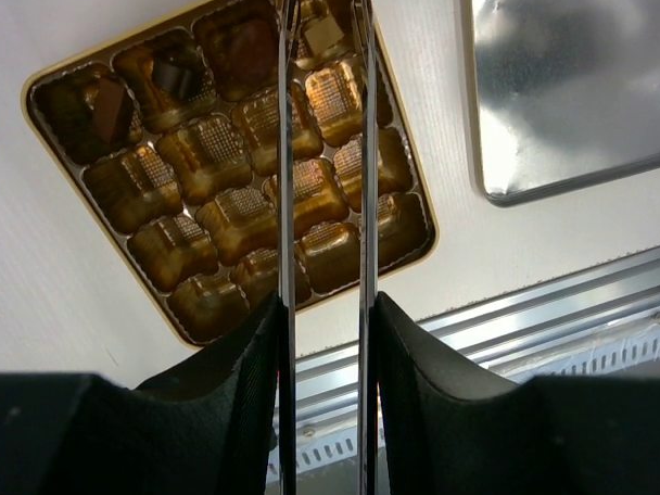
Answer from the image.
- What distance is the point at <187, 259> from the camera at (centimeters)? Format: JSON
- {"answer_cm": 28.8}
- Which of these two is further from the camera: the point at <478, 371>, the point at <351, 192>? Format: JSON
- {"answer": "point at <351, 192>"}
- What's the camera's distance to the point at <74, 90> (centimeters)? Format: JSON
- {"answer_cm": 23.1}
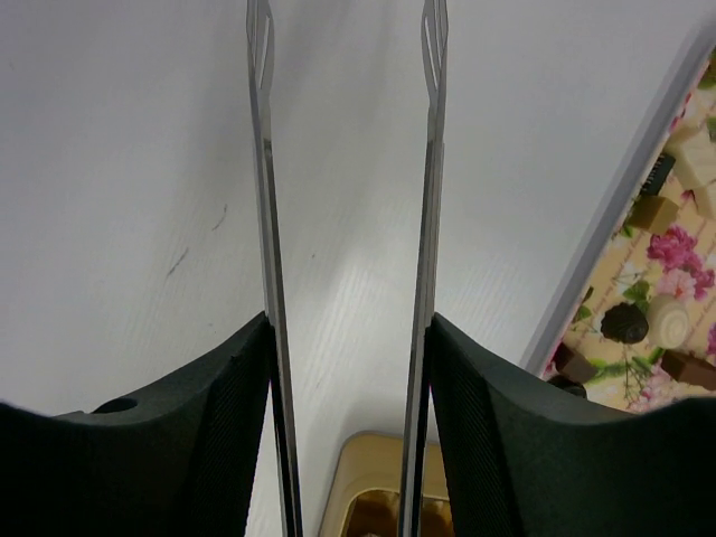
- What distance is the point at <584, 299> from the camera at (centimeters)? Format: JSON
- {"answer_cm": 30.8}
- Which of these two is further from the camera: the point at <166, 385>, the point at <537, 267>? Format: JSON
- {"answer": "point at <537, 267>"}
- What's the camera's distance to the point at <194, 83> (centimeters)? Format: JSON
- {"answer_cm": 26.1}
